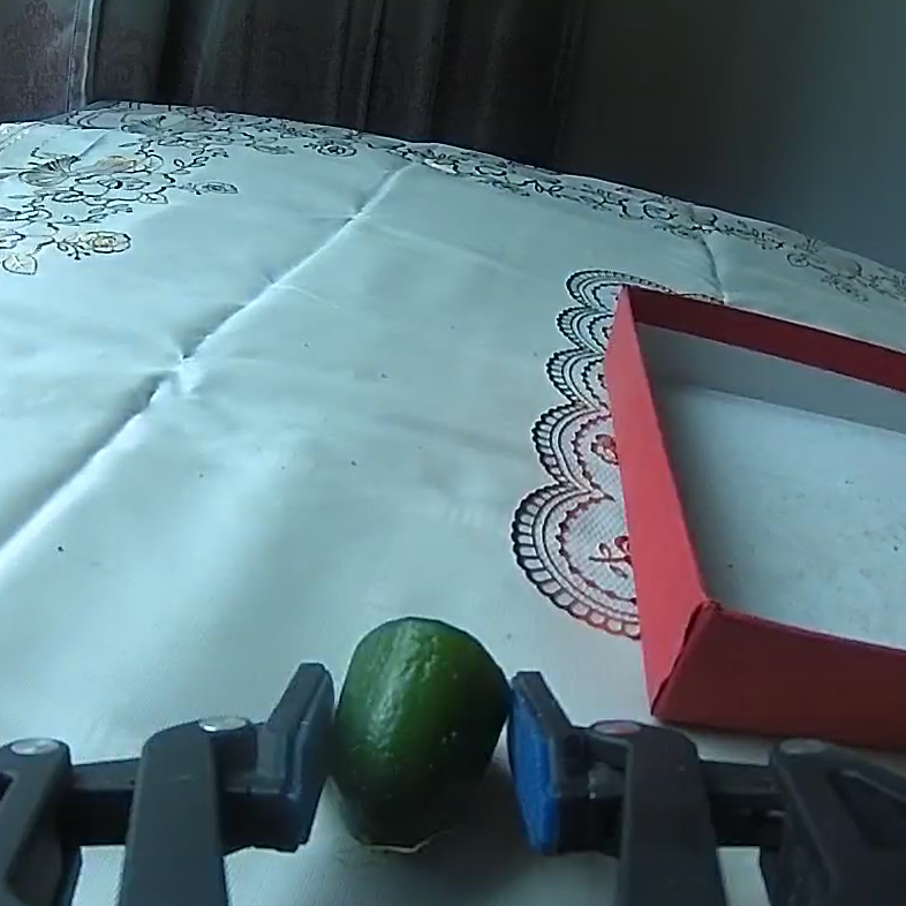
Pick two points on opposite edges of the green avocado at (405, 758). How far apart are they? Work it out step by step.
Real span: about 3.8 cm
Opposite edges: (376, 847), (450, 625)
Span in pixels = sqrt((450 - 376)^2 + (847 - 625)^2) = 234 px
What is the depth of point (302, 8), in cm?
75.5
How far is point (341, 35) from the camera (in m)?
0.814
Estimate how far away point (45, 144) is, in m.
0.495
